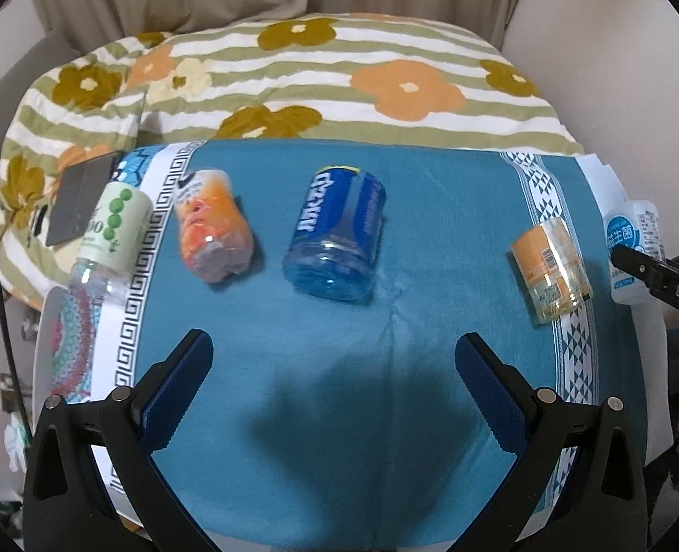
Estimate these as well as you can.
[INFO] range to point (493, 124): 53.7 cm
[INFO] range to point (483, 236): 25.1 cm
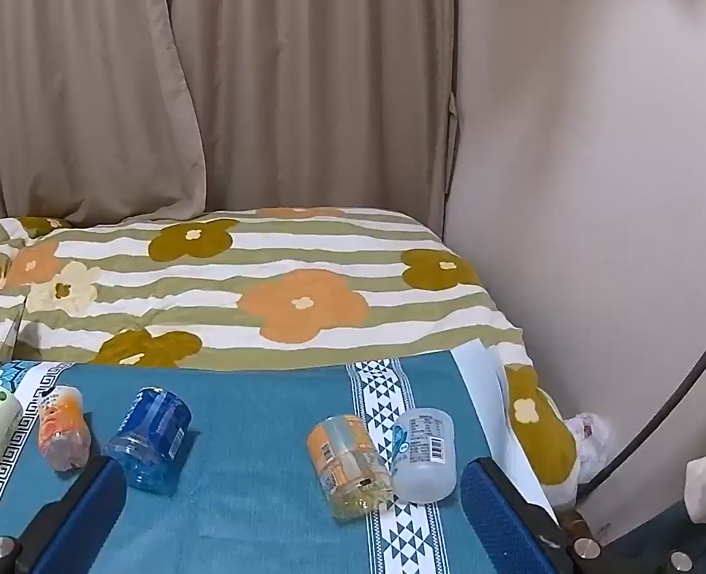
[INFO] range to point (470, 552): 28.8 cm
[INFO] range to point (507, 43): 95.8 cm
